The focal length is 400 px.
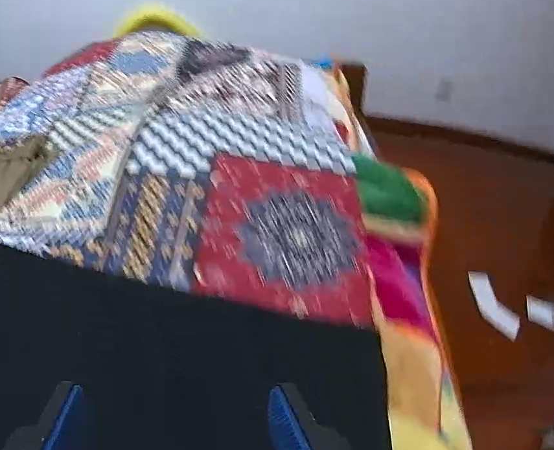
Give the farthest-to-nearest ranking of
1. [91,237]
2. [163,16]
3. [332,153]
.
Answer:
[163,16] → [332,153] → [91,237]

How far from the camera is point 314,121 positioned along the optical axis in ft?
1.958

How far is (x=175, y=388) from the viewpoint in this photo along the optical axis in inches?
9.61

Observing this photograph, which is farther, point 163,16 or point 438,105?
point 438,105

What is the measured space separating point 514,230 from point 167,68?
1.345 m

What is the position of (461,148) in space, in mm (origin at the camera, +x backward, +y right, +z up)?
(-1799, 917, 397)

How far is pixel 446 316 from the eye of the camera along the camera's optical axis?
1042 millimetres

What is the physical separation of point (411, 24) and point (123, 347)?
170.0 centimetres

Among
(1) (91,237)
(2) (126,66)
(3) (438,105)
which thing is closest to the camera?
(1) (91,237)

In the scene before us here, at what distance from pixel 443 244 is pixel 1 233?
1.255 m

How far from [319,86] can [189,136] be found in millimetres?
310

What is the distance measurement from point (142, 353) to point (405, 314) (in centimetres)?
26.1

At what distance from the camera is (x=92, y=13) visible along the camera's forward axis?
1.351m

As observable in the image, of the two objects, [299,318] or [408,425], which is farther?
[299,318]

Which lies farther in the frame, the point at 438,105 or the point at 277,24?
the point at 438,105

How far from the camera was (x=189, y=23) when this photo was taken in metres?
1.446

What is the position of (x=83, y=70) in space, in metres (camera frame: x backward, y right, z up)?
(-0.714, -0.370, 0.336)

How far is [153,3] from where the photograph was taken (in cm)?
137.0

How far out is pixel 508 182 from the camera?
1.644m

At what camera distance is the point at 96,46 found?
0.797 metres

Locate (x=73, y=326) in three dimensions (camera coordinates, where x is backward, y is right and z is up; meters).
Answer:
(-0.263, -0.150, -0.074)

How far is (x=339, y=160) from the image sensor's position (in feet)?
1.593

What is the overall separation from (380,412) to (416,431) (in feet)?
0.112
